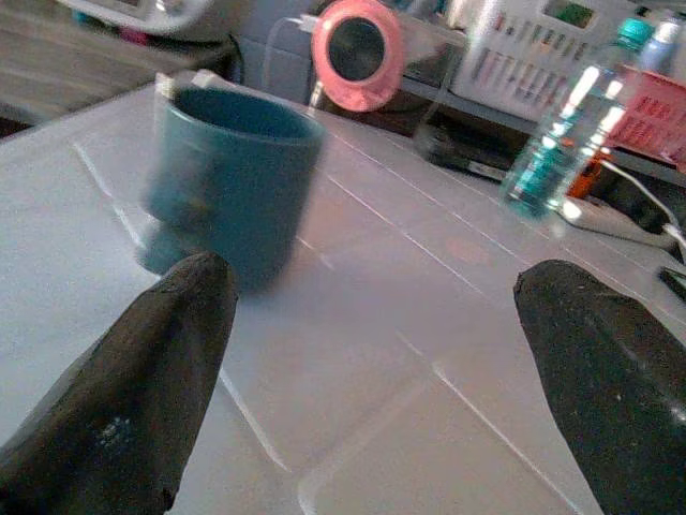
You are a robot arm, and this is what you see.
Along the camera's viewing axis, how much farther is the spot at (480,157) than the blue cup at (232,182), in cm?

38.7

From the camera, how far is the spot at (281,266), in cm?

25.4

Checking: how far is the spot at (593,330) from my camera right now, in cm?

7.3

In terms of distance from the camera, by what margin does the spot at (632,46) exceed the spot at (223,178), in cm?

24.5

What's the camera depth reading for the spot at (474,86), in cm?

62.4

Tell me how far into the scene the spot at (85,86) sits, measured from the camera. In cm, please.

43.4

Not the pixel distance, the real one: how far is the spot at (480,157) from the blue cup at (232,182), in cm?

46.5

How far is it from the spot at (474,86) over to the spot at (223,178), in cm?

53.3

